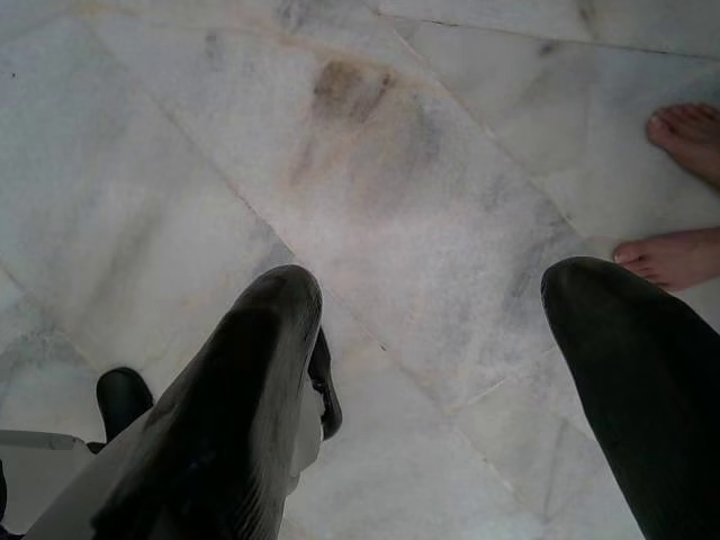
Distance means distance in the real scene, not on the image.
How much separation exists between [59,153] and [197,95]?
0.215 m

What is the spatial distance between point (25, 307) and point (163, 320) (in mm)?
198

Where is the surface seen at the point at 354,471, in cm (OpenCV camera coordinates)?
(-0.9, 29.5, 64.7)

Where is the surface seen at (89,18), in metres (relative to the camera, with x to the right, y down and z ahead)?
(-0.389, -0.353, 0.647)

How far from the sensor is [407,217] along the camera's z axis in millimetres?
651

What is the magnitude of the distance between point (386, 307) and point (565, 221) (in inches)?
11.27

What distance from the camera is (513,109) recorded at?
65.3cm

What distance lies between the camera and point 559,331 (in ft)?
0.314

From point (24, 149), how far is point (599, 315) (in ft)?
2.596

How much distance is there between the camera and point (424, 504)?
65.0cm

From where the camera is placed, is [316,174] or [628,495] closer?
[628,495]

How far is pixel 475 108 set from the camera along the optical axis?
2.140 feet

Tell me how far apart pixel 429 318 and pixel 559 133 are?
1.073 ft

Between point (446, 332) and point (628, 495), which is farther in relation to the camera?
point (446, 332)

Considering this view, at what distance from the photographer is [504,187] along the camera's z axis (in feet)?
2.141

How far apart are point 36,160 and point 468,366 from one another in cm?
68.4

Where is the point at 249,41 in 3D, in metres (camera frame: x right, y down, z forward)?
(-0.161, -0.322, 0.651)

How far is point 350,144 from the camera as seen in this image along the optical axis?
65.2 cm

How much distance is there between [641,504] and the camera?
2.76 inches

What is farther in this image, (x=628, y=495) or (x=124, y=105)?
(x=124, y=105)

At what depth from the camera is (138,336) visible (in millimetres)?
645
